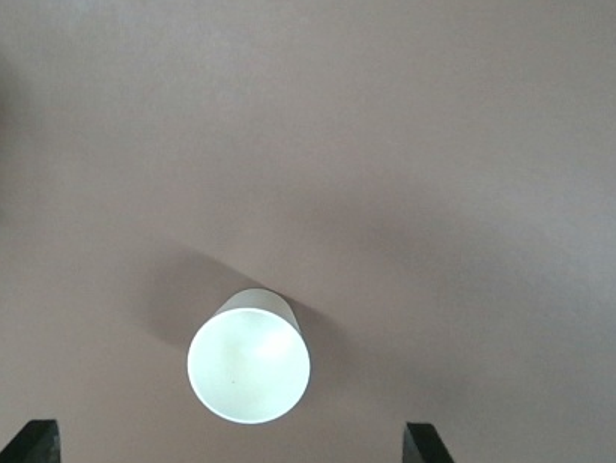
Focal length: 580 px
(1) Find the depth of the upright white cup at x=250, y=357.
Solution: Somewhere near 37 cm.
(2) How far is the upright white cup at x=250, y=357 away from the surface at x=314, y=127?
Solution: I get 17 cm.
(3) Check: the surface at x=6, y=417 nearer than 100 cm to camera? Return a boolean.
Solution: true
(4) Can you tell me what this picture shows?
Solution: Looking down at a plain brownish-grey surface, a white cup stands with its open top facing the camera, while two dark gripper tips show at the bottom edge.
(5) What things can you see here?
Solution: A white cup and two dark gripper fingertips
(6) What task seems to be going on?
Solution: A gripper may be about to pick something up, but it isn't holding anything yet and the exact task isn't clear.
